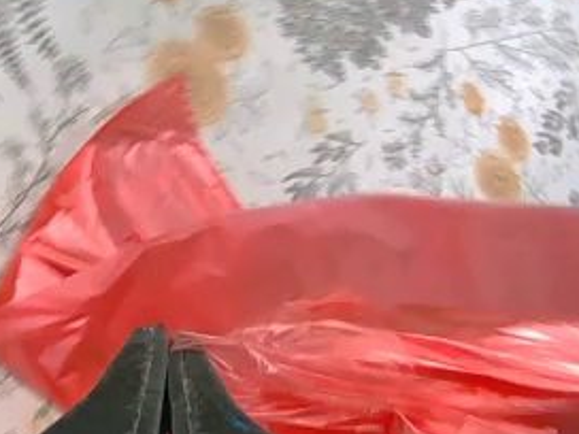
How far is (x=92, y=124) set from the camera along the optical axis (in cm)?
36.2

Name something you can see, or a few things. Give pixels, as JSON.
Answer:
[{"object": "red film", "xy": [362, 303]}]

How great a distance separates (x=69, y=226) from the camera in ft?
1.075

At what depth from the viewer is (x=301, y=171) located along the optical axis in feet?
1.418

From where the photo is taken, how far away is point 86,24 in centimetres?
37.8

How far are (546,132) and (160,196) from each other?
320mm

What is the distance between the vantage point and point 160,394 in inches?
4.30

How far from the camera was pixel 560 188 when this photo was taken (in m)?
0.573

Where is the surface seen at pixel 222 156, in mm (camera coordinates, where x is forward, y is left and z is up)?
(402, 33, 29)

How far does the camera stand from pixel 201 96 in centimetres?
40.7

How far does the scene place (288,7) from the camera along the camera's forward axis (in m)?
0.469

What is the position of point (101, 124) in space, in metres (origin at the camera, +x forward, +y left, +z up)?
(0.364, 0.083, 0.041)

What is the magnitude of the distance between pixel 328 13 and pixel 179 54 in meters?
0.116
